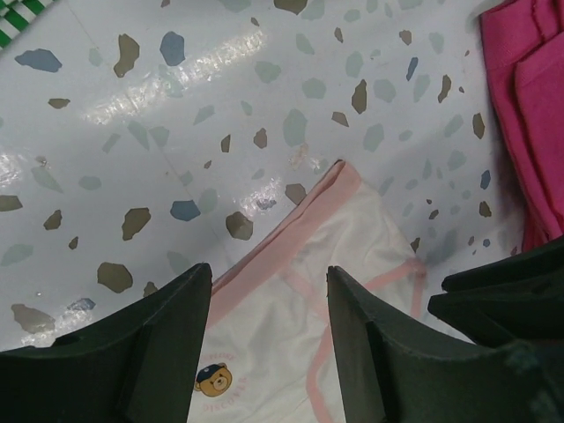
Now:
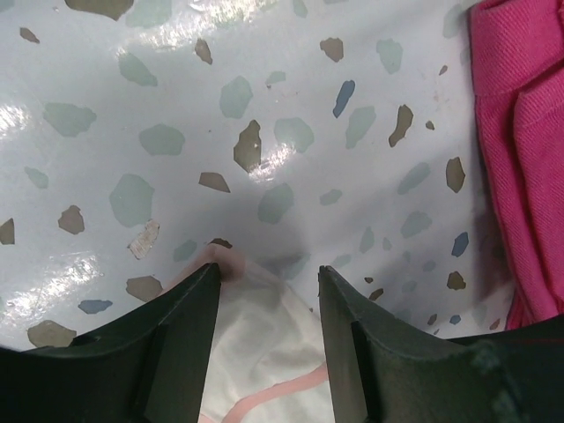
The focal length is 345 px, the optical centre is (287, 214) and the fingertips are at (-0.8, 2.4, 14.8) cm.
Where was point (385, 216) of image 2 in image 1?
[437, 152]
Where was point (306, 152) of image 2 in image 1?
[391, 102]
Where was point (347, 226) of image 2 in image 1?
[415, 158]
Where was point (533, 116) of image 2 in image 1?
[527, 78]
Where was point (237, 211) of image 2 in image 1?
[352, 140]
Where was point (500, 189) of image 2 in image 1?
[511, 132]
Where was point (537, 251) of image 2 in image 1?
[539, 178]
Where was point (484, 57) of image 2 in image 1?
[492, 43]
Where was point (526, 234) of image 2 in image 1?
[531, 165]
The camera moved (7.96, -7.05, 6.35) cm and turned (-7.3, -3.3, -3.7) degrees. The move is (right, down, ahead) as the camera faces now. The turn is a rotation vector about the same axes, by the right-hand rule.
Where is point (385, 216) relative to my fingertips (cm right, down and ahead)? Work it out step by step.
In image 1: (437, 152)
Lens distortion: small
Without the rotation = (437, 152) rotated by (7.3, 3.3, 3.7) degrees = (472, 114)
Parallax in y = 114 − 216 = -102 px
Pixels from centre = 114 − 214 = -100 px
Depth = (focal length × move down − pixels from centre × move ahead) ÷ parallax = (345 × (-7.05) − (-100) × 6.35) ÷ (-102) = (-2432.25 − (-635)) ÷ (-102) = -1797.25 ÷ (-102) = 17.6 cm
Right of the camera = (x − centre x) × depth ÷ focal length = (385 − 287) × 17.6 ÷ 345 = 5.0 cm
Down from the camera = (y − centre y) × depth ÷ focal length = (216 − 214) × 17.6 ÷ 345 = 0.1 cm
From the fingertips = (right, down, depth) − fingertips = (5.0, 0.1, 17.6) − (-0.8, 2.4, 14.8) = (5.8, -2.3, 2.8) cm
Is that point where the fingertips would close? no
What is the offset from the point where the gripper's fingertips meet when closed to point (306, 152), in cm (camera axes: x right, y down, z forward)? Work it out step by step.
In image 1: (391, 102)
Lens distortion: small
Without the rotation = (391, 102) rotated by (7.3, 3.3, 3.7) degrees = (428, 56)
Parallax in x = 428 − 306 = 122 px
Pixels from centre = 428 − 287 = 141 px
Depth = (focal length × move right − pixels from centre × move ahead) ÷ parallax = (345 × 7.96 − 141 × 6.35) ÷ 122 = (2746.2 − 895.35) ÷ 122 = 1850.85 ÷ 122 = 15.2 cm
Right of the camera = (x − centre x) × depth ÷ focal length = (306 − 287) × 15.2 ÷ 345 = 0.8 cm
Down from the camera = (y − centre y) × depth ÷ focal length = (152 − 214) × 15.2 ÷ 345 = -2.7 cm
From the fingertips = (right, down, depth) − fingertips = (0.8, -2.7, 15.2) − (-0.8, 2.4, 14.8) = (1.6, -5.1, 0.4) cm
Is that point where the fingertips would close? no
